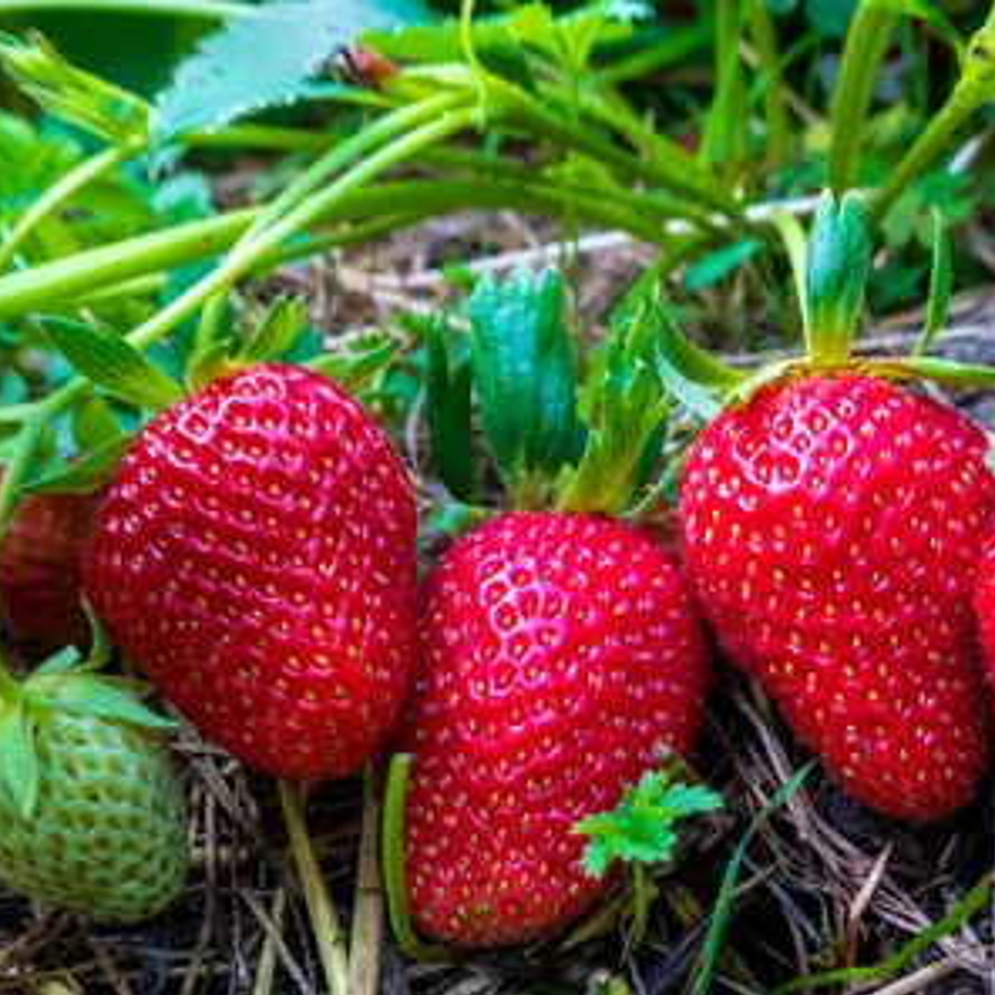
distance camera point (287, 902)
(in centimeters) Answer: 20.4
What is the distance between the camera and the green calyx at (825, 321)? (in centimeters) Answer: 19.2
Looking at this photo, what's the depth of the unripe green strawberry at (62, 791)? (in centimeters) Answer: 19.0
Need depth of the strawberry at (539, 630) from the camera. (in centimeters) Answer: 19.2
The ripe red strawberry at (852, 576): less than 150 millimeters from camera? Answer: No
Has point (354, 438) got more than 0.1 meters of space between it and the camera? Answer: Yes
